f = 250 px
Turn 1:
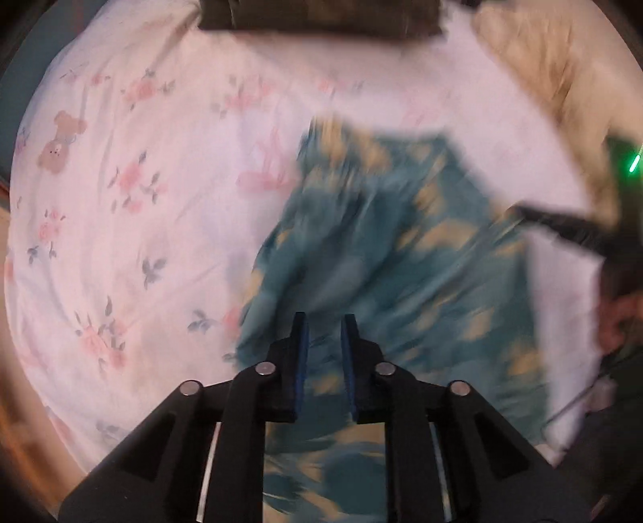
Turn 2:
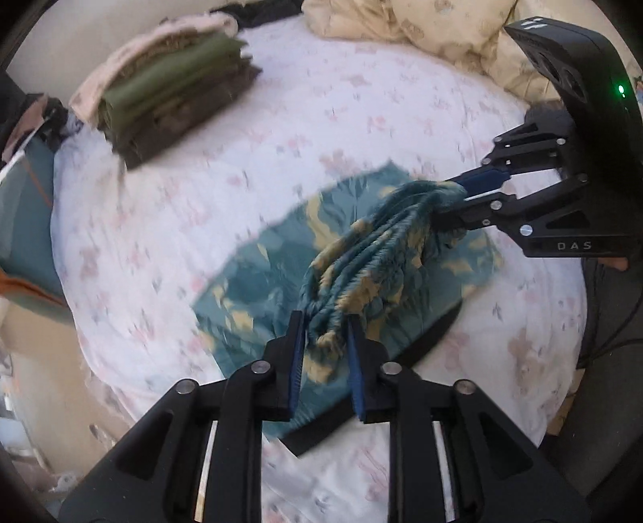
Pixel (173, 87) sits 276mm from the camera.
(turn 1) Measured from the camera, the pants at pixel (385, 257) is 154mm away.
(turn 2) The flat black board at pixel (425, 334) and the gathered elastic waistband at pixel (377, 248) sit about 127mm from each other.
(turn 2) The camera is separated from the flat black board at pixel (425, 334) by 210mm.
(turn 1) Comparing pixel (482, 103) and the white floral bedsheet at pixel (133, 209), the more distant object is pixel (482, 103).
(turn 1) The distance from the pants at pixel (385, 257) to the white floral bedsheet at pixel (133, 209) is 180mm.
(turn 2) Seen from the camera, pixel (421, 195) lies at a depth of 145mm.
